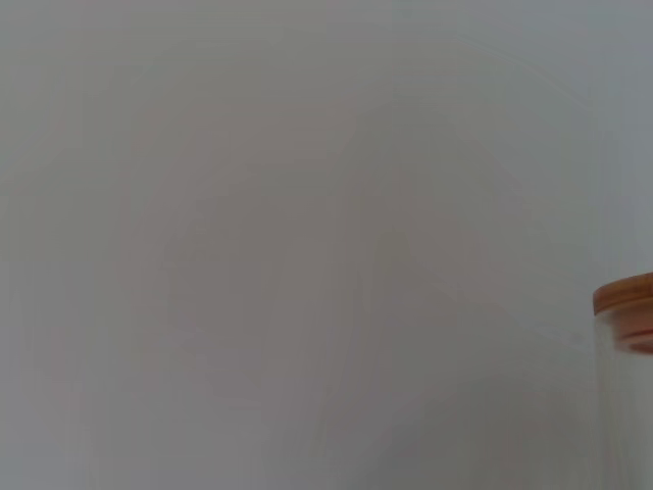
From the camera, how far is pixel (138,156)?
roughly 35.0 cm
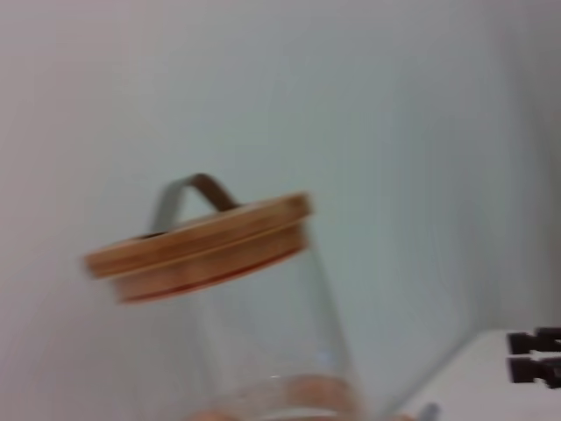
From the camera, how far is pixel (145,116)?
roughly 45.1 cm
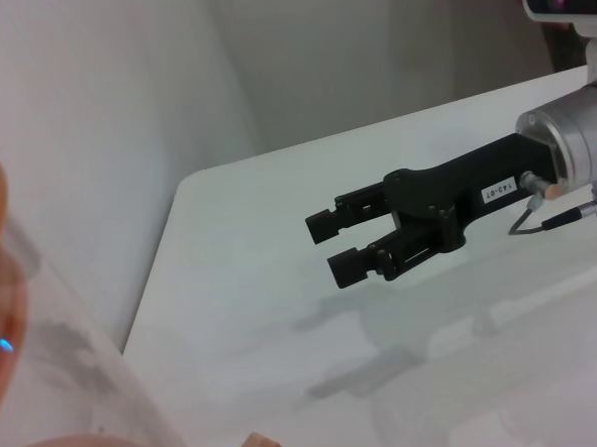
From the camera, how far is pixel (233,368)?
roughly 43.2 cm
